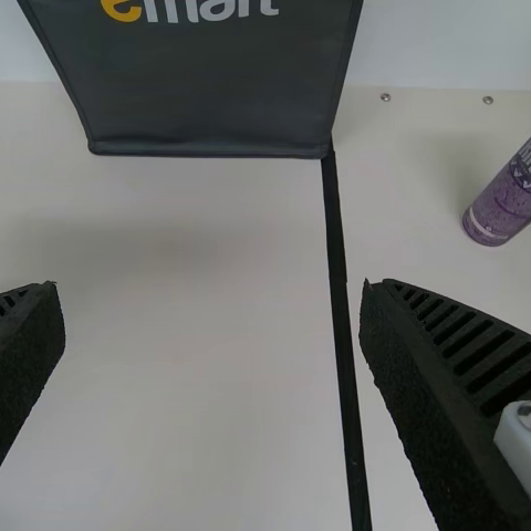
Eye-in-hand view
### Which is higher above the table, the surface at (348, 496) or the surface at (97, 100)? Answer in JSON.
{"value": "surface at (97, 100)"}

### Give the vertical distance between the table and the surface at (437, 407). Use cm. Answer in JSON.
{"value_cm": 36}

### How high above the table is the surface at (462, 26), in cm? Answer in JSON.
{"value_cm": 9}

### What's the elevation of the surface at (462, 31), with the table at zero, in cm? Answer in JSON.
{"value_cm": 8}

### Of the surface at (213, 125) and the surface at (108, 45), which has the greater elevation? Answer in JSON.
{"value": "surface at (108, 45)"}

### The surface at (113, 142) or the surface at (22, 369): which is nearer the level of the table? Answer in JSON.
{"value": "surface at (113, 142)"}

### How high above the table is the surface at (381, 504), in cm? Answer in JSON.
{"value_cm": 0}

